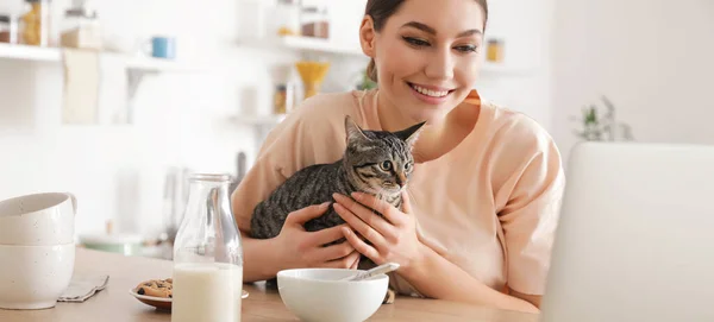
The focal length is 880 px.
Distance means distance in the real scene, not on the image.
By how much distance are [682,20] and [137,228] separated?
9.19 feet

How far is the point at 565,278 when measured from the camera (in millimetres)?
773

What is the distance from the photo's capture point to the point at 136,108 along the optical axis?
10.6ft

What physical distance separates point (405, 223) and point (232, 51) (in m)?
2.26

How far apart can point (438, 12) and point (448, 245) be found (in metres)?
0.40

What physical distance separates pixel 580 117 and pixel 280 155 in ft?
11.0

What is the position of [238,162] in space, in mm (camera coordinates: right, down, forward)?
(-477, 5, 3537)

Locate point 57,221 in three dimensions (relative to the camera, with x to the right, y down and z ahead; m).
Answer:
(-0.41, 0.08, 1.20)

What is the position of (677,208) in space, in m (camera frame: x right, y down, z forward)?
(0.27, 0.04, 0.73)

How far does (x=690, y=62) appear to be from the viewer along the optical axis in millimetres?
4285

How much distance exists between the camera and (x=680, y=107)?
4312mm

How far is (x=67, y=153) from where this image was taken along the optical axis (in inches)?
119

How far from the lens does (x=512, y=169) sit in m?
1.55

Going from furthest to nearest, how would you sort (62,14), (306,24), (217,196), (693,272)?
(306,24), (62,14), (217,196), (693,272)

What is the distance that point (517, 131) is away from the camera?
1.56 m

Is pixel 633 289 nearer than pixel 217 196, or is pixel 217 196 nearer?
pixel 633 289

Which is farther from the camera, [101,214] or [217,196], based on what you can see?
[101,214]

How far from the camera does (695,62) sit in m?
4.27

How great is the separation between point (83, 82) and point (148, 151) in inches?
22.0

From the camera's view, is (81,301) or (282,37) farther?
(282,37)

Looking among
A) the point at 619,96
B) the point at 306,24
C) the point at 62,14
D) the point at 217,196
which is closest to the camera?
the point at 217,196

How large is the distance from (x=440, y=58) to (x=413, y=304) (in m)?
0.42

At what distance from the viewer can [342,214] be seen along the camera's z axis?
1349 millimetres
